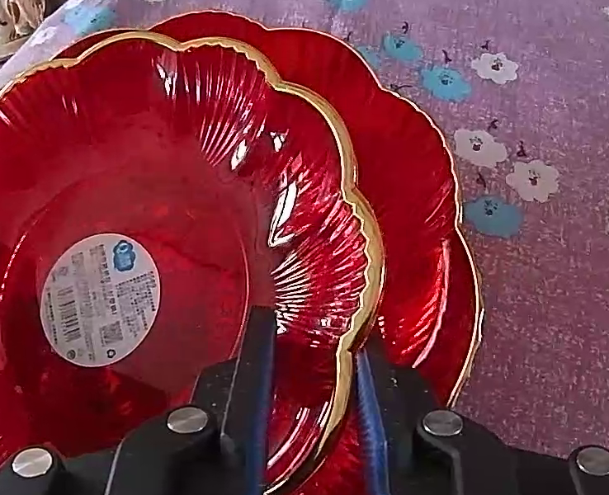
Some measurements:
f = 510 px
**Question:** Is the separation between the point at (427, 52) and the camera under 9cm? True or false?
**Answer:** false

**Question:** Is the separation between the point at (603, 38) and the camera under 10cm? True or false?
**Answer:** false

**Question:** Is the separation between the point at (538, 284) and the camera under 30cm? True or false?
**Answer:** true

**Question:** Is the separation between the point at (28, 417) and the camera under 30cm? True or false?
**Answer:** true

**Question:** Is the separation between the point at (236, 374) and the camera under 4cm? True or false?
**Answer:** false

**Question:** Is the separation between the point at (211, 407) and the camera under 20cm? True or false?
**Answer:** true

